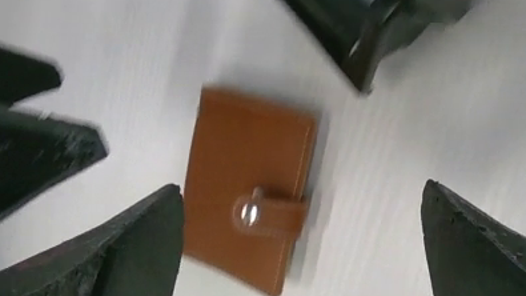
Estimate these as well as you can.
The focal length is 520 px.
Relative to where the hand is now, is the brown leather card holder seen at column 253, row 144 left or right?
left

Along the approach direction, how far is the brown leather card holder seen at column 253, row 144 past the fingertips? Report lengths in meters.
0.097 meters

